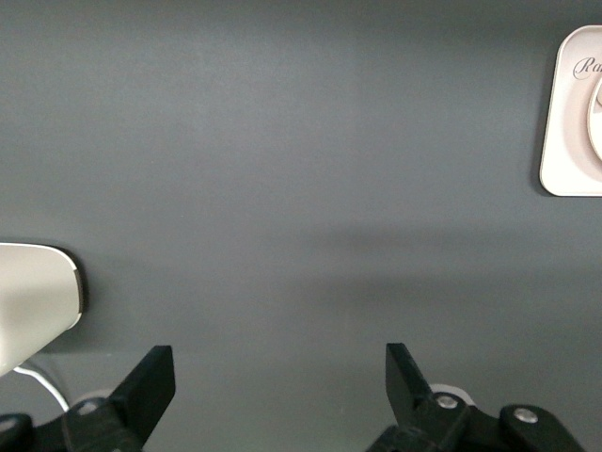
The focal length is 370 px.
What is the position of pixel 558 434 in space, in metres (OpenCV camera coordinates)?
(0.063, 0.051, 0.089)

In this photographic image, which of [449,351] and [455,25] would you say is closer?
[455,25]

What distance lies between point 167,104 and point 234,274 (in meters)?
0.26

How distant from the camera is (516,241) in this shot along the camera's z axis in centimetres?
53.9

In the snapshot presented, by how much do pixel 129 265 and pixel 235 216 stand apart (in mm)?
182

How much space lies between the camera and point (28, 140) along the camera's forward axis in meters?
0.51

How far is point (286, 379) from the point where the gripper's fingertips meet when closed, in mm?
466

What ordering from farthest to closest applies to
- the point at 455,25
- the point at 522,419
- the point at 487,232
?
the point at 487,232 > the point at 455,25 > the point at 522,419

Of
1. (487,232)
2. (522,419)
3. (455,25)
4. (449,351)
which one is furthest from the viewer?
(449,351)

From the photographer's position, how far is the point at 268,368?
1.931 feet

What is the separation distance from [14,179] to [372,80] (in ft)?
1.73

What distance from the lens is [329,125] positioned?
1.654 feet

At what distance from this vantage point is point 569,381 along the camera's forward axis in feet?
1.94

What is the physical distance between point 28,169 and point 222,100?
299 mm

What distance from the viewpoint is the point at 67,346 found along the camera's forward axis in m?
0.58

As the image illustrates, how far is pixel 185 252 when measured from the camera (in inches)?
21.49

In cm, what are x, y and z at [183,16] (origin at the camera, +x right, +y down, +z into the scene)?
(-15.7, -28.0, 47.4)

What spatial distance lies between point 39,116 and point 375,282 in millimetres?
536

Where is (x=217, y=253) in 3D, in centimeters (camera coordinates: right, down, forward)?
(-12.9, 3.5, 54.6)

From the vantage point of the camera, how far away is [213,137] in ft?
1.67

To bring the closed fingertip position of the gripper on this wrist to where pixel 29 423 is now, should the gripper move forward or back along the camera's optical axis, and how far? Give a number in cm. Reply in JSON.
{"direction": "back", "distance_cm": 6.4}

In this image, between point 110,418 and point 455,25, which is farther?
point 455,25

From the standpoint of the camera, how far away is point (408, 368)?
0.12 m

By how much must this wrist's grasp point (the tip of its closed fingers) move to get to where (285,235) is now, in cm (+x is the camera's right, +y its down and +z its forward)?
(-1.7, -5.4, 37.5)

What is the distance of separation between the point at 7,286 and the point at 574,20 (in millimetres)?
781

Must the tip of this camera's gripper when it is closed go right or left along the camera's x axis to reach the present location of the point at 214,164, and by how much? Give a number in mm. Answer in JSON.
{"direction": "left", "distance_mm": 116}

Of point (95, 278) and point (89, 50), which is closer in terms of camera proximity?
point (89, 50)
